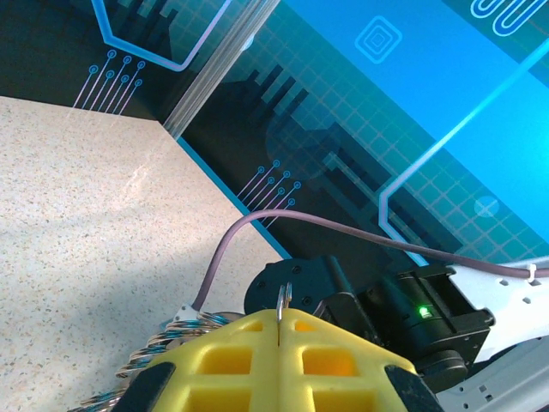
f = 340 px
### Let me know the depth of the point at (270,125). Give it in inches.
31.7

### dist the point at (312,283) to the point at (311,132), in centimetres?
60.2

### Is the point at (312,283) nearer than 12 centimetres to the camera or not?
No.

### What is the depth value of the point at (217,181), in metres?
0.855

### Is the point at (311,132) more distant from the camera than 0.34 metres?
Yes.

